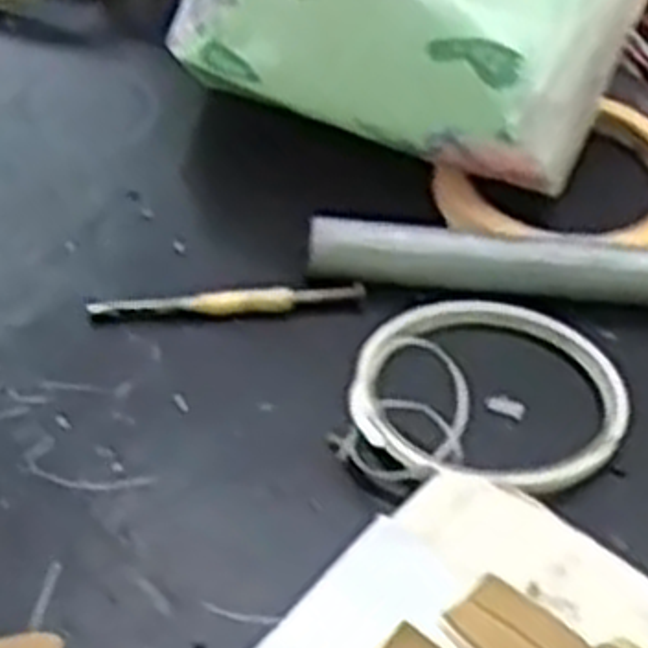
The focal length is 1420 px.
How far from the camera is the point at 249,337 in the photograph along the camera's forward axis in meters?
0.489

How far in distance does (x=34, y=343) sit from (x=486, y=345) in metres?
0.152

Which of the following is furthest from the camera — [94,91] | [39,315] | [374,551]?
[94,91]

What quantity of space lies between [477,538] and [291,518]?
5.9 centimetres

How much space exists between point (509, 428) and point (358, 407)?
0.178 ft

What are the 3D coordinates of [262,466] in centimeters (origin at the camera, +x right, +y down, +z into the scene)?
(-1.9, 4.5, 44.5)

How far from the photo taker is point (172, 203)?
537mm

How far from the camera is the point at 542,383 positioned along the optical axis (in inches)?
18.86

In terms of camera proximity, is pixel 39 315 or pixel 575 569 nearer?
pixel 575 569

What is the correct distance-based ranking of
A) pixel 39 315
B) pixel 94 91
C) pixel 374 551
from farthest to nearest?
pixel 94 91, pixel 39 315, pixel 374 551

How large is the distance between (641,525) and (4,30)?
0.330 m

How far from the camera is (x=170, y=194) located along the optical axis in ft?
1.772

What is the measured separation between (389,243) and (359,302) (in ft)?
0.074

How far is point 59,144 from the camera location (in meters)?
0.544

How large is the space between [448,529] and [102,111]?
24.5cm

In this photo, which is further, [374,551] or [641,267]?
[641,267]

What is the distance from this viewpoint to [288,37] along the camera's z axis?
0.506m

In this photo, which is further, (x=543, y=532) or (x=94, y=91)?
(x=94, y=91)

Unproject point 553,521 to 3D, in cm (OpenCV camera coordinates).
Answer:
(6.5, 5.7, 41.3)

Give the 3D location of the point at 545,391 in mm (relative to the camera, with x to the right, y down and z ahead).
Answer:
(72, 23, 478)

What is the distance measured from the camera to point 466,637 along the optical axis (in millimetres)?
357

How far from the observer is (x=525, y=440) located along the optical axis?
0.471 m

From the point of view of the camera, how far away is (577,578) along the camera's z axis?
0.397 meters
